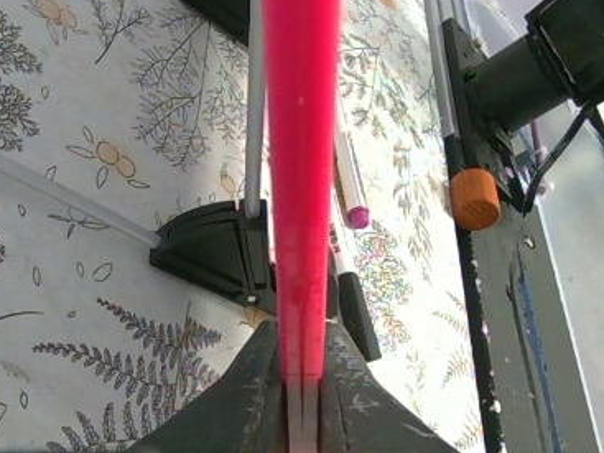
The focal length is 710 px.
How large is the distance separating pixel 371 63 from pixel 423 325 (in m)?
0.196

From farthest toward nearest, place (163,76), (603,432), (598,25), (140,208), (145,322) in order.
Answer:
(598,25)
(603,432)
(163,76)
(140,208)
(145,322)

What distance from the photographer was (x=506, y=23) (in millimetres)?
860

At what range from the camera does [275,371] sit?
0.111m

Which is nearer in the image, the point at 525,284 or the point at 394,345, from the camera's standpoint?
the point at 394,345

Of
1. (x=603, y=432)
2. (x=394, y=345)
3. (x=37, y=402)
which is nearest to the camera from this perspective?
(x=37, y=402)

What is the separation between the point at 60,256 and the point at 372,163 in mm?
227

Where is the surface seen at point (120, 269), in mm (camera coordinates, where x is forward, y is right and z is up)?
(228, -58, -14)

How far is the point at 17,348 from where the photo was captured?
0.618 feet

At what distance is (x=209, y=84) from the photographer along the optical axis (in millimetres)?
317

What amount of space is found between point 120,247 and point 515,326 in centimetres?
29.4

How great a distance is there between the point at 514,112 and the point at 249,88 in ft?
0.977

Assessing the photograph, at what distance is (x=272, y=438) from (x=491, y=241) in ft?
1.365

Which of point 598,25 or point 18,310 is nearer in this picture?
point 18,310

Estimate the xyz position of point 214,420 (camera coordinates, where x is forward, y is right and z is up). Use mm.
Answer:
(91, -11, -25)

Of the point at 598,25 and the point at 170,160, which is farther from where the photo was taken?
the point at 598,25

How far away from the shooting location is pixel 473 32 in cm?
71.6

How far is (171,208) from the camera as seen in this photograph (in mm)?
260

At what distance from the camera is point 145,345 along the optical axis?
8.71 inches

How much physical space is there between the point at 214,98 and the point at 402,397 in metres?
0.157

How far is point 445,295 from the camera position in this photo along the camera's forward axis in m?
0.394

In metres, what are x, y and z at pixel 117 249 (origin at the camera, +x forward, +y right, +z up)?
(0.232, -0.060, -0.008)

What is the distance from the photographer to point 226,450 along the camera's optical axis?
81 millimetres
